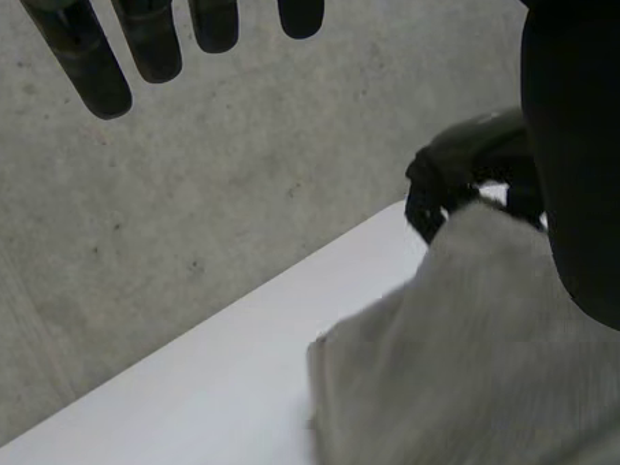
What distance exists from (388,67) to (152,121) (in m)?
0.492

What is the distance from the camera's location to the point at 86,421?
57.4 cm

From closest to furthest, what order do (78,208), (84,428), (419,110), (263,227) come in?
(84,428)
(78,208)
(263,227)
(419,110)

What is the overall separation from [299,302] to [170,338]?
18.6cm

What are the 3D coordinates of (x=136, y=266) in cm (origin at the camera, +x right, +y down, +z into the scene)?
(-22.5, 4.3, 69.7)

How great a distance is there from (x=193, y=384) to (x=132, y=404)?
0.236ft

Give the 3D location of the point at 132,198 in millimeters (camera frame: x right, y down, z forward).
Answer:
(-229, -43, 696)

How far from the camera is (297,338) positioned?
0.579 meters

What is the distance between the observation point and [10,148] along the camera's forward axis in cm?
60.8

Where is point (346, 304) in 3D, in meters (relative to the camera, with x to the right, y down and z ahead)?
(0.043, 0.083, 0.622)

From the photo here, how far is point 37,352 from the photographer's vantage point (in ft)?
2.032

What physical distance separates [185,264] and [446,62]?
0.728 meters

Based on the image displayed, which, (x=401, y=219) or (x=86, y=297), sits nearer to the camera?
(x=86, y=297)

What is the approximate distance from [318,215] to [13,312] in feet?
1.539

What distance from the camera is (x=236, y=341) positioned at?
639 mm

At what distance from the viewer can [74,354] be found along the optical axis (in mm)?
645

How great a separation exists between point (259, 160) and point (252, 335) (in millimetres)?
299

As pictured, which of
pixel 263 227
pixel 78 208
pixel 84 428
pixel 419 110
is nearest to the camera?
pixel 84 428

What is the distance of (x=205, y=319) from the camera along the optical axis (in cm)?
75.8

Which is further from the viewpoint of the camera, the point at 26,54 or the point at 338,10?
the point at 338,10

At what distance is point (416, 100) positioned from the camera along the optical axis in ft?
3.492

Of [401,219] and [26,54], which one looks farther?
[401,219]

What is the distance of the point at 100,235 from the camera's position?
0.669 metres
